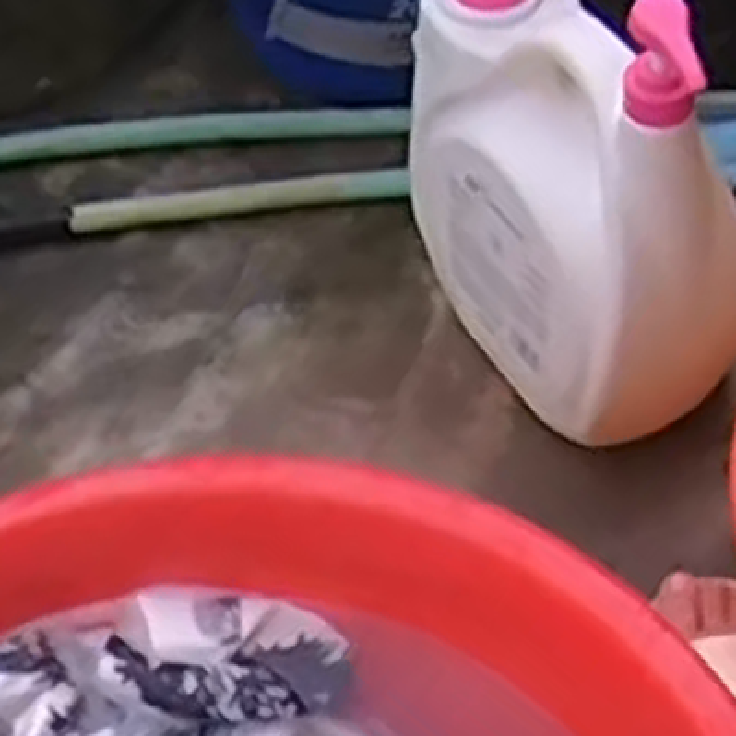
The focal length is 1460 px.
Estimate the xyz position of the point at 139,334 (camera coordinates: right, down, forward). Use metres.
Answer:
(-0.158, -0.022, 1.034)

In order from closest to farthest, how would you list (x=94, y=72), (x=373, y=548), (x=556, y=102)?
(x=373, y=548)
(x=556, y=102)
(x=94, y=72)

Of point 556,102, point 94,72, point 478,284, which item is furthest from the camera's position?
point 94,72

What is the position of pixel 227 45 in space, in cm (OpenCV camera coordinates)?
(-10.6, -24.7, 116.6)

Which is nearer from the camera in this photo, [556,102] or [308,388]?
[556,102]

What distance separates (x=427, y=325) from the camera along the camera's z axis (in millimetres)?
996

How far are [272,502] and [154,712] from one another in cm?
12.1

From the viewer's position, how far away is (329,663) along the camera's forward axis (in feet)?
2.443

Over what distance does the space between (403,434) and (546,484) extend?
0.103m

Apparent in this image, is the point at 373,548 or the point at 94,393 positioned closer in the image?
the point at 373,548

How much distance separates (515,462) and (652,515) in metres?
0.097

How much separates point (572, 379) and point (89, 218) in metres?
0.401

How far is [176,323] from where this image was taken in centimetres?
103.2

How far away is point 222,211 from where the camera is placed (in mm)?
1074

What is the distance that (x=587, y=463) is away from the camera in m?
0.945

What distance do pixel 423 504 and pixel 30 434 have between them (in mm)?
361

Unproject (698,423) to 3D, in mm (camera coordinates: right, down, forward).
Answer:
(218, 37, 951)

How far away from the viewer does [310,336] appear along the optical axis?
3.344ft

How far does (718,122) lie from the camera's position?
1.063 meters

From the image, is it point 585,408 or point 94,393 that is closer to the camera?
point 585,408

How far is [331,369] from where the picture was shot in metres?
1.005

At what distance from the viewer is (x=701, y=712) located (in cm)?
61.4

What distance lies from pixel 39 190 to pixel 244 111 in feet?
0.543
